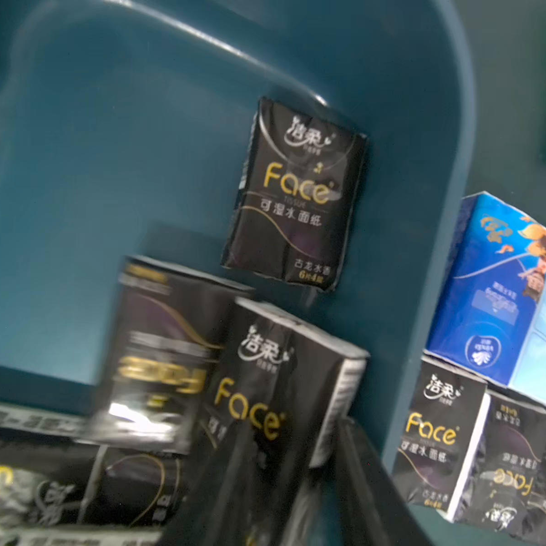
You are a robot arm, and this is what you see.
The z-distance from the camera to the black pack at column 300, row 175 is 0.126 metres.
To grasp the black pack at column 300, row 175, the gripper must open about 0.048 metres.
